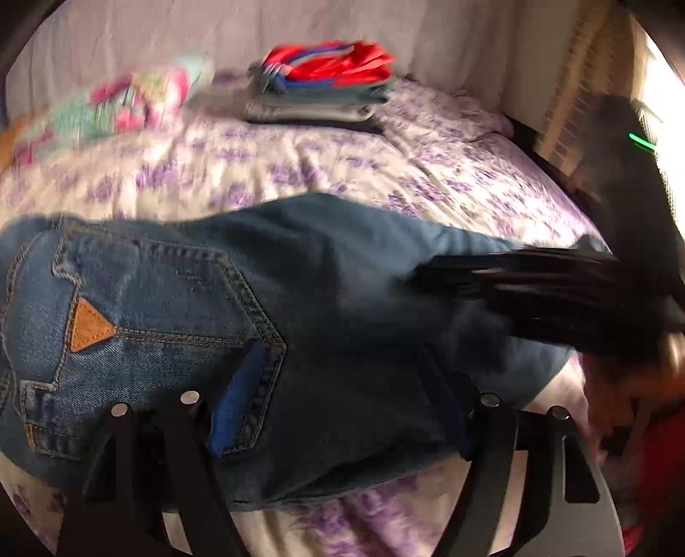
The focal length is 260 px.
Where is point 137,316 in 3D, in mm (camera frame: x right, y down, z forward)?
(-85, 15, 86)

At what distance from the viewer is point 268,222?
0.479 feet

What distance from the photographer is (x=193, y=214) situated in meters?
0.188

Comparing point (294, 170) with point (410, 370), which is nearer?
point (410, 370)

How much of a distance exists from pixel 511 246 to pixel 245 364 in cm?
24.4

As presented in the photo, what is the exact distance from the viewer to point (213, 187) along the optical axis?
21.9cm

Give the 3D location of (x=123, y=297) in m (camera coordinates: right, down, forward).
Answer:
(-0.095, 0.007, 0.087)

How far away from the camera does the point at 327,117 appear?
408mm

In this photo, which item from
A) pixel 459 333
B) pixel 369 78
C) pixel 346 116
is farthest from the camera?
pixel 346 116

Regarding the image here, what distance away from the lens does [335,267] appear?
0.137 meters

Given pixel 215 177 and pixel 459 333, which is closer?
pixel 459 333

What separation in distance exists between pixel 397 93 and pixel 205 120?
0.543 m

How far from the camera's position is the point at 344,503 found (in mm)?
79

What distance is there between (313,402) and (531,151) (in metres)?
0.951

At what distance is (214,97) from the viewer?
19.20 inches

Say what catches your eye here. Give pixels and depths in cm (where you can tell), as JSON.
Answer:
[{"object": "rolled flowery blanket", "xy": [129, 103]}, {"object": "bed", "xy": [343, 172], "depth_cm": 28.0}, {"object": "jeans", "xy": [300, 300], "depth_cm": 12.4}, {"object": "back pocket", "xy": [163, 309], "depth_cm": 9.5}]

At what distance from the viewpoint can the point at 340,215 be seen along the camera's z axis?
0.155m

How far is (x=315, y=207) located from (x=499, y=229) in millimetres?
247
